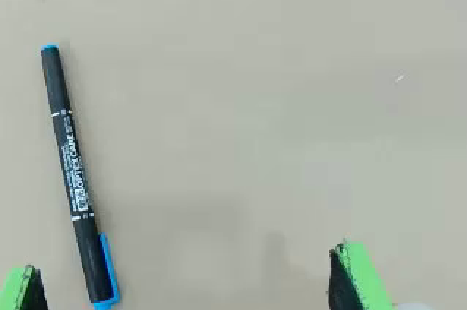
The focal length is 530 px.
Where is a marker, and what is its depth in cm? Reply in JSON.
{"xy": [94, 246], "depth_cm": 24.3}
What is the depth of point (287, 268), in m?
0.24
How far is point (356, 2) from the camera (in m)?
0.24
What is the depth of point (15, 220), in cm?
26.1
